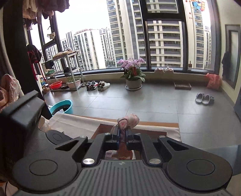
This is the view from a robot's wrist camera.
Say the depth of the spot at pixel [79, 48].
6.9 ft
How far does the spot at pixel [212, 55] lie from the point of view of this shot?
4.6 ft
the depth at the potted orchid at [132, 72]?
5.5 ft
